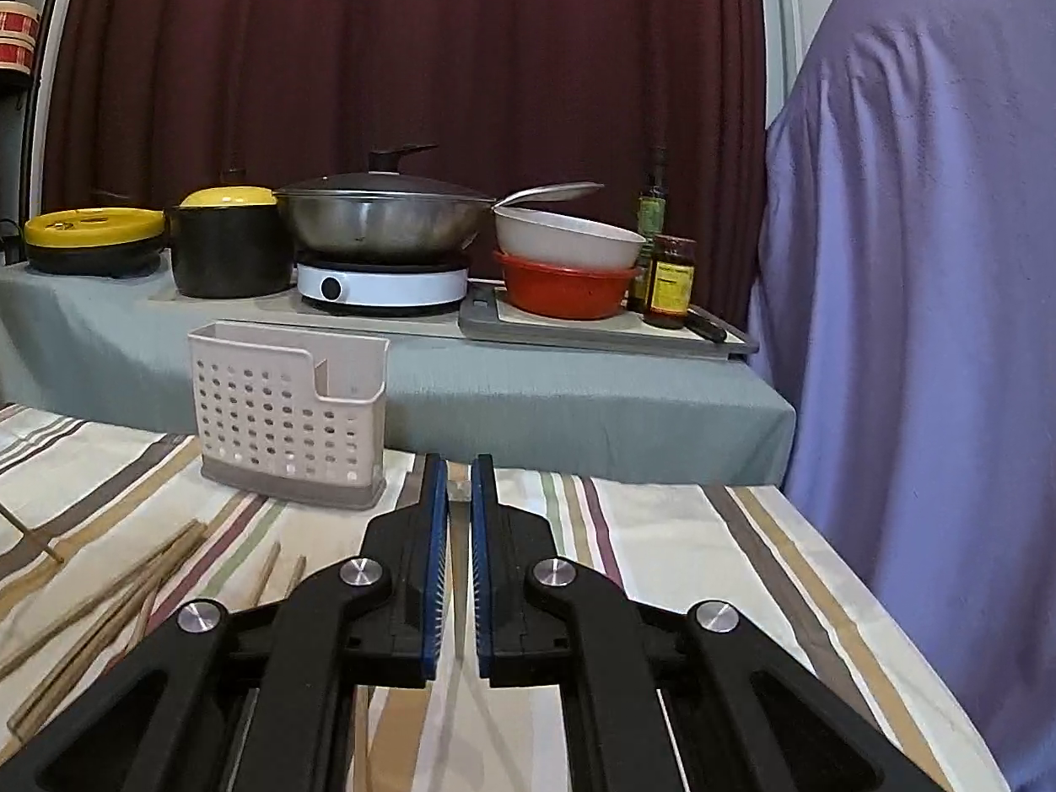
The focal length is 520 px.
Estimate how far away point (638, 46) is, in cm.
93.6
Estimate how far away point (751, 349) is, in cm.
64.3
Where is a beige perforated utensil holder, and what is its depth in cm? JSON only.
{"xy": [288, 423], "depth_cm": 43.6}
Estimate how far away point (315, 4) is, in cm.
95.5
